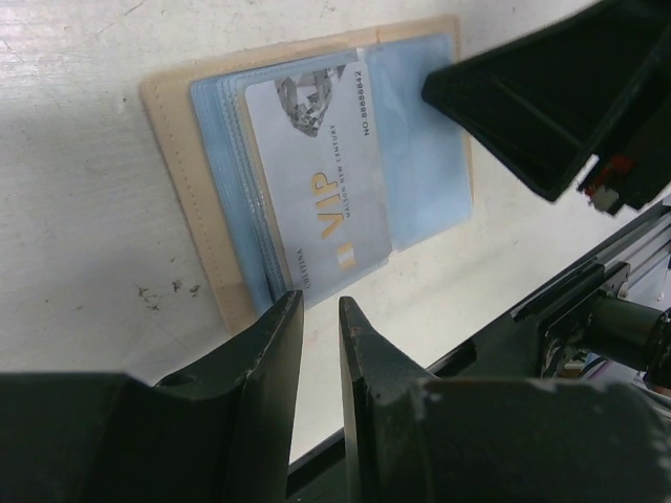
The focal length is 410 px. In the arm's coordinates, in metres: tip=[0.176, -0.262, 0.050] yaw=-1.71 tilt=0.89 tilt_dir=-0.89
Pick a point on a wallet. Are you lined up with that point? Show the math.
Wallet: at (312, 165)
Where the gripper would land if lowered vertically: (275, 281)
Offset right in the image ≈ 0.015 m
Offset up in the image ≈ 0.047 m
Image right, in the arm's axes = (cos(yaw), sin(yaw)) = (cos(-1.71), sin(-1.71)) = (-0.139, -0.990)
Image up, in the arm's axes = (-sin(yaw), cos(yaw)) = (0.990, -0.139)
Move = offset right * image right + offset up * image up = 0.015 * (-0.139, -0.990) + 0.047 * (0.990, -0.139) = (0.044, -0.021) m
Goal = tip + move = (0.176, -0.262) + (0.044, -0.021) = (0.220, -0.283) m
Distance to move = sqrt(0.044^2 + (-0.021)^2) = 0.049 m
Lined up (within 0.02 m)? 0.049 >= 0.02, so no
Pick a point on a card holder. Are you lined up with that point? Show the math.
Card holder: at (196, 105)
Where the gripper would land if lowered vertically: (275, 281)
Offset right in the image ≈ -0.027 m
Offset up in the image ≈ 0.069 m
Image right, in the arm's axes = (cos(yaw), sin(yaw)) = (cos(-1.71), sin(-1.71)) = (-0.139, -0.990)
Image up, in the arm's axes = (-sin(yaw), cos(yaw)) = (0.990, -0.139)
Move = offset right * image right + offset up * image up = -0.027 * (-0.139, -0.990) + 0.069 * (0.990, -0.139) = (0.072, 0.017) m
Goal = tip + move = (0.176, -0.262) + (0.072, 0.017) = (0.248, -0.245) m
Distance to move = sqrt(0.072^2 + 0.017^2) = 0.074 m
Lined up (within 0.02 m)? 0.074 >= 0.02, so no
